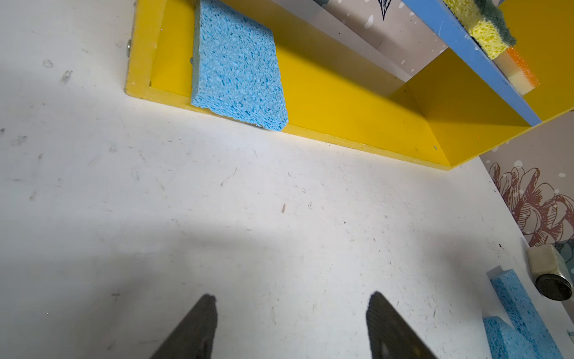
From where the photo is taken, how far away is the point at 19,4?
143 millimetres

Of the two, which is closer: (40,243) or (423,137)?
(40,243)

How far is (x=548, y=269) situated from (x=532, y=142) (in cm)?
33.8

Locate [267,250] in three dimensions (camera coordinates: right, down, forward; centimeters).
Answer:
(-1.3, 4.5, 16.9)

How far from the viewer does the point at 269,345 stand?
0.473 feet

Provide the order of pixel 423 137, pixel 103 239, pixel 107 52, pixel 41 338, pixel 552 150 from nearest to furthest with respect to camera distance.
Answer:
pixel 41 338 → pixel 103 239 → pixel 107 52 → pixel 423 137 → pixel 552 150

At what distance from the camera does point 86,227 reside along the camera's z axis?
11.9 centimetres

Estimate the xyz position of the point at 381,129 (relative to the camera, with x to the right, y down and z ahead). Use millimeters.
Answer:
(133, -66, 332)

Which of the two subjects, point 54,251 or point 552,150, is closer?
point 54,251

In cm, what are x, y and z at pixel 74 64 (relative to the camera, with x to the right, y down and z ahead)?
(-13.1, -6.7, 14.7)

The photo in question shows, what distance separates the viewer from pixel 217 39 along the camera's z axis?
193mm

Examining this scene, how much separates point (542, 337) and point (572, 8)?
43.4 centimetres

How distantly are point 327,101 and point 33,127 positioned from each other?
24.7 cm

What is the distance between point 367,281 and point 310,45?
27.6 centimetres

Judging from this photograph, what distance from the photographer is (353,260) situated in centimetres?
21.2

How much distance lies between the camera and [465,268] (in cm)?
32.4

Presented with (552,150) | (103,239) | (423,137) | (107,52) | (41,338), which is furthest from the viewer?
(552,150)

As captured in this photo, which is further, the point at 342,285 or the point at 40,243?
the point at 342,285

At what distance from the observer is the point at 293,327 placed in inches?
6.17

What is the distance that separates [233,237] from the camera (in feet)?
0.52

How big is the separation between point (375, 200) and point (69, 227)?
10.03 inches

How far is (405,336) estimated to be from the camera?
7.2cm

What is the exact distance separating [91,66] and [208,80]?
0.07 metres
